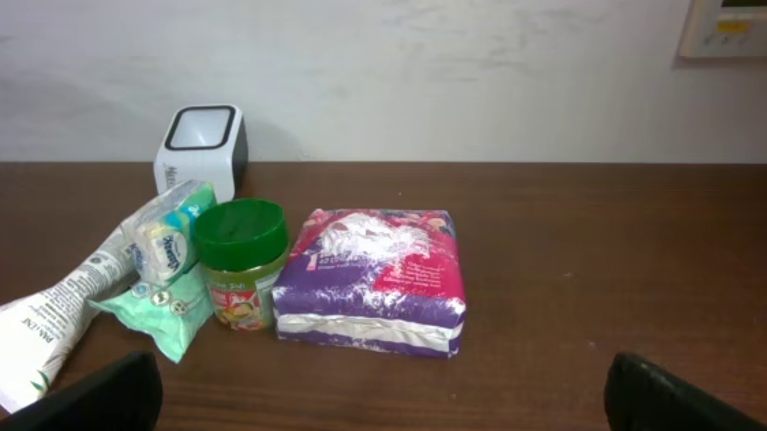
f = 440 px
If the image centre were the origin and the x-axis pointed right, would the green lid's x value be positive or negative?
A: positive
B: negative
B
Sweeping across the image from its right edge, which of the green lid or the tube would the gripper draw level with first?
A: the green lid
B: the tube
A
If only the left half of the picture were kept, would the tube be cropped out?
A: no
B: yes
A
